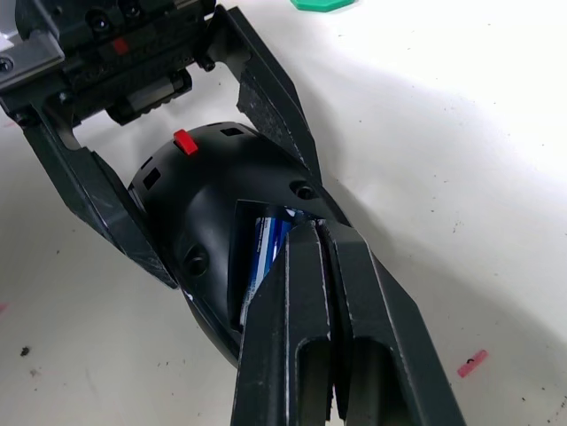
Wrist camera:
Operator: Looking at this photo, what's the depth of the spot at pixel column 303, row 179?
Robot: approx. 12 cm
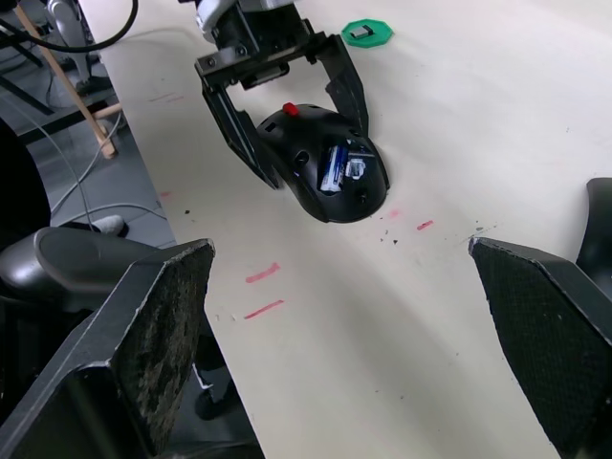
Operator: Looking at this photo, what's the depth of the receiver at column 361, row 33?
Robot: approx. 35 cm
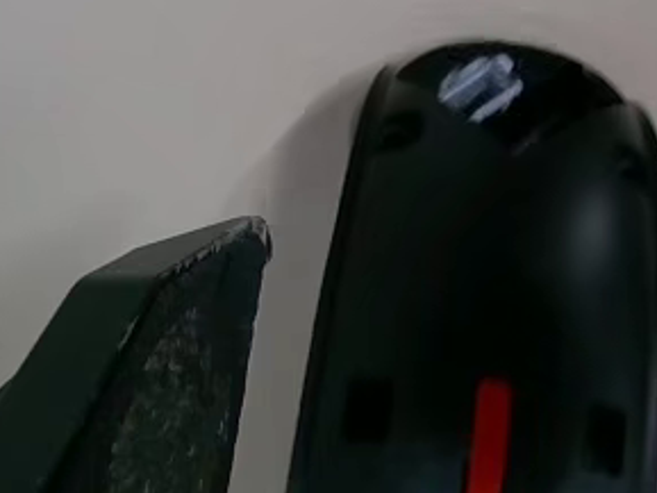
Operator: Looking at this photo, what's the depth of the spot at pixel column 555, row 478?
Robot: approx. 13 cm
